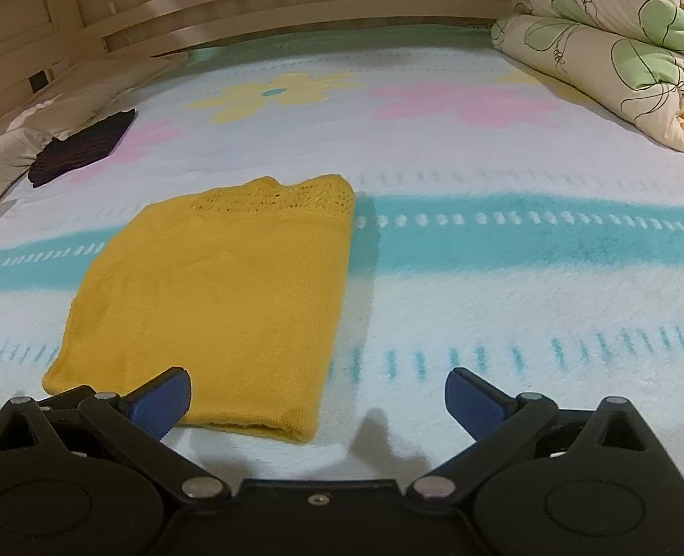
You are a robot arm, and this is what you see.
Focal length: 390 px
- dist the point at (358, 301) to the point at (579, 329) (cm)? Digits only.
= 15.1
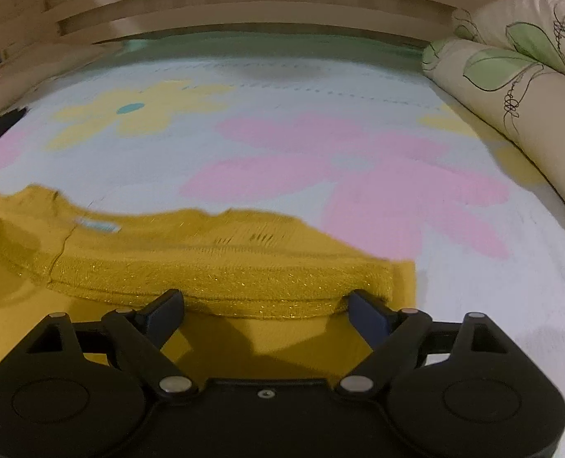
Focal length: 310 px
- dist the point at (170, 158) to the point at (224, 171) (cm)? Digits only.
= 6.2
